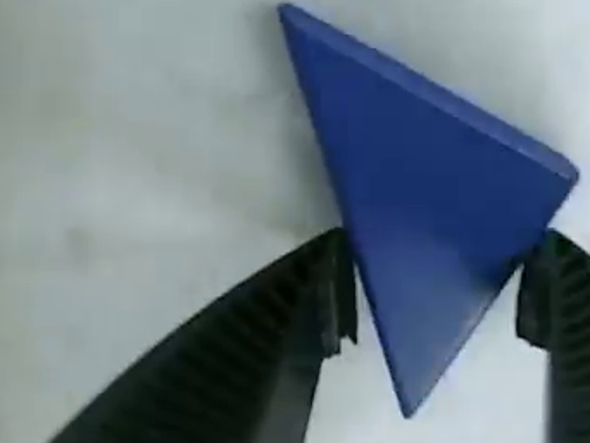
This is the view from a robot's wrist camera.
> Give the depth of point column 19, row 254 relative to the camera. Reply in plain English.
Roughly 13.8 cm.
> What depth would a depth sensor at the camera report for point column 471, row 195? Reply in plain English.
It's roughly 11.1 cm from the lens.
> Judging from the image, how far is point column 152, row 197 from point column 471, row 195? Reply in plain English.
approx 5.1 cm
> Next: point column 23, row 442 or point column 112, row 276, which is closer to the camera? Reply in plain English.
Point column 112, row 276, by the look of it.
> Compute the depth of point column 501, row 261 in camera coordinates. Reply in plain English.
Somewhere near 11.6 cm.
